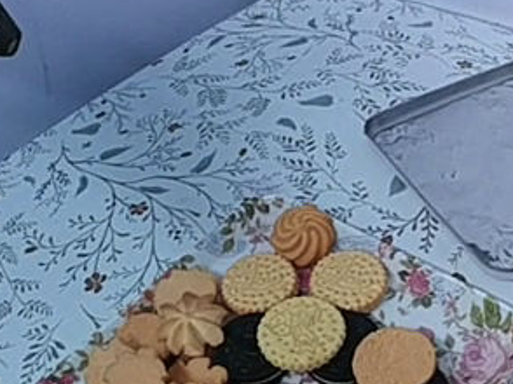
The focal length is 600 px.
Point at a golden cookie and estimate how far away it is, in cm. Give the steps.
Location: (300, 336)
Edges: (259, 334), (344, 334)
Size in the image = 344 - 259 = 85 px
Actual size ≈ 4.6 cm
Depth = focal length · actual size / size in the image = 600 · 4.6 / 85 = 32.5 cm
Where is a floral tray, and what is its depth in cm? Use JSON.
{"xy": [478, 332], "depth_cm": 30.8}
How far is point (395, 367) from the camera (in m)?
0.285
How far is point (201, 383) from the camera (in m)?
0.305
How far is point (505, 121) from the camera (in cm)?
42.7
